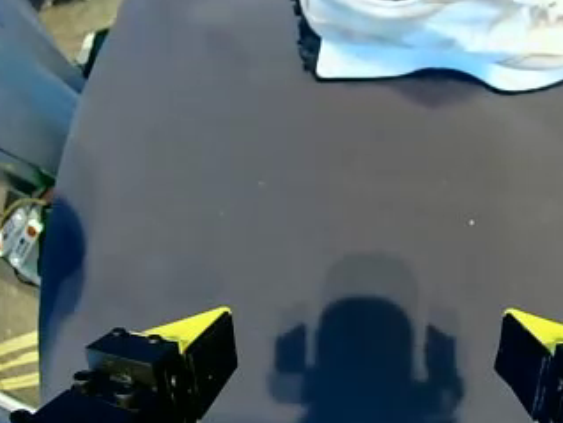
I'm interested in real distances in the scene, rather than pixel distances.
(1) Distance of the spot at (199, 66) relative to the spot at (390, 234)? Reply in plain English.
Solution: In the real scene, the spot at (390, 234) and the spot at (199, 66) are separated by 0.234 meters, point to point.
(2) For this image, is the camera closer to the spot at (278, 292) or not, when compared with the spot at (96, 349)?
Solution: nope
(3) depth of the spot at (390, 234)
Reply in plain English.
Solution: The camera is separated from the spot at (390, 234) by 0.260 meters.
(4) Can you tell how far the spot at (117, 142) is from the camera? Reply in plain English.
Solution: From the lens, the spot at (117, 142) is about 0.338 meters away.
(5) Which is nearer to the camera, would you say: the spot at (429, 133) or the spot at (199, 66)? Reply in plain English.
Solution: Of the spot at (429, 133) and the spot at (199, 66), nearest the camera position is the spot at (429, 133).
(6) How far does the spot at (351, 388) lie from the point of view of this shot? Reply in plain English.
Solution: Along the camera's viewing axis, the spot at (351, 388) is 0.245 meters out.
